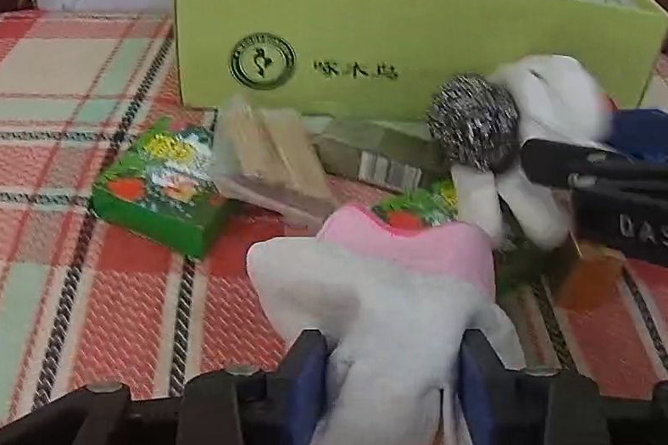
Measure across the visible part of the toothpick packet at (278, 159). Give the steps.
True span ≈ 5.7 cm
Opposite edges: (215, 132), (329, 182)
Apparent span = sqrt((329 - 215)^2 + (182 - 132)^2) = 124 px
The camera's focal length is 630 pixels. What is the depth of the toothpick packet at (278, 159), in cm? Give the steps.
Distance = focal length * true span / apparent span = 630 * 5.7 / 124 = 29.0 cm
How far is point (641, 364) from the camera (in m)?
0.252
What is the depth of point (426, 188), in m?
0.295
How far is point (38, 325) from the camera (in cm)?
21.9
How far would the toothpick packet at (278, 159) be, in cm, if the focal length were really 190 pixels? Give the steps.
Distance = focal length * true span / apparent span = 190 * 5.7 / 124 = 8.7 cm
